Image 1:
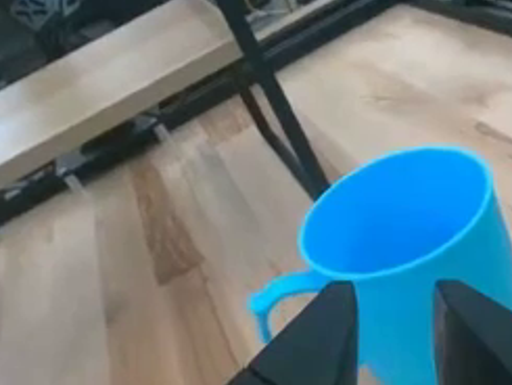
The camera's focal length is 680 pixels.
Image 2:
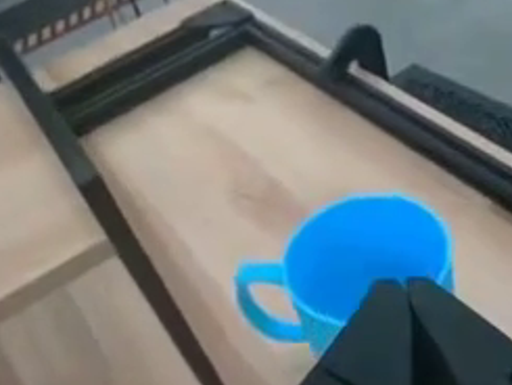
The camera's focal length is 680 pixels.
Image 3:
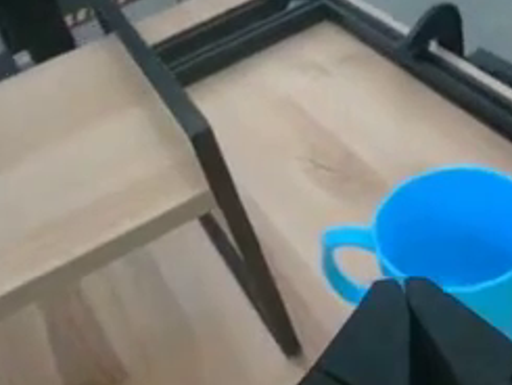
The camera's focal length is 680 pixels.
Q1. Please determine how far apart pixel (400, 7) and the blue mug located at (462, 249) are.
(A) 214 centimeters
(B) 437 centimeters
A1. A

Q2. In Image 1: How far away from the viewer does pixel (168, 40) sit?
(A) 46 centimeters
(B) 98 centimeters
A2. A

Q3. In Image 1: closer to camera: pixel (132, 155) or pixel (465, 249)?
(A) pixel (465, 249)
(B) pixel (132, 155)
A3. A

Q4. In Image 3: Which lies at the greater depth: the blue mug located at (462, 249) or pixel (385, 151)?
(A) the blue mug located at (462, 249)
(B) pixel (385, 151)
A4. B

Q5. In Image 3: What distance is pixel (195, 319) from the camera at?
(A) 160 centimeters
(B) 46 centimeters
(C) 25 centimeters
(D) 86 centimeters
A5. B

